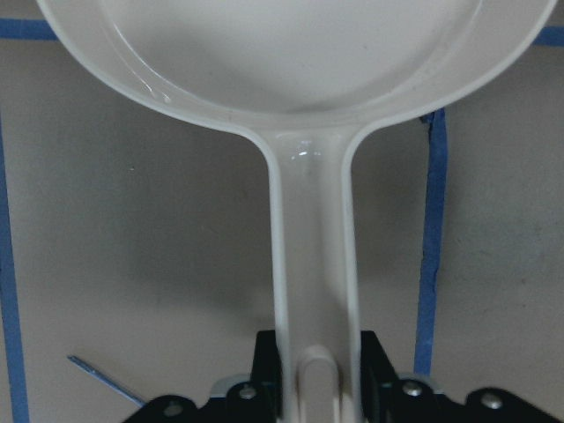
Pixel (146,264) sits 9.0 inches from the camera.
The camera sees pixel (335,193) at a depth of 6.2 inches.
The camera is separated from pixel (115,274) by 9.0 inches.
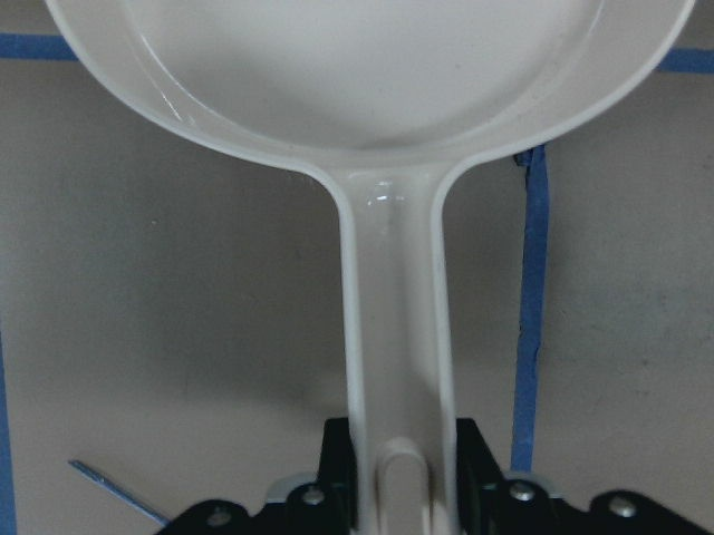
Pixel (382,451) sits 5.7 inches from the camera.
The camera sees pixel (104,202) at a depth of 8.6 inches.
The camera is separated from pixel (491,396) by 9.2 inches.
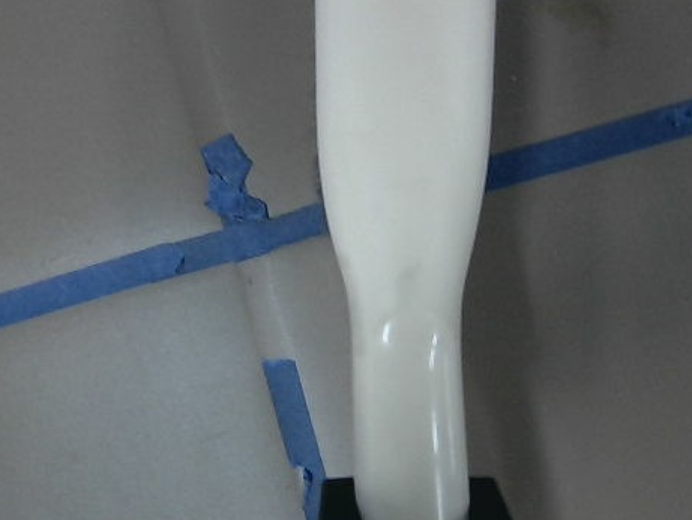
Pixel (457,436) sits 5.7 inches from the camera.
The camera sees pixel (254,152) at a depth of 8.7 inches.
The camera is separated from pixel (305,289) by 8.7 inches.
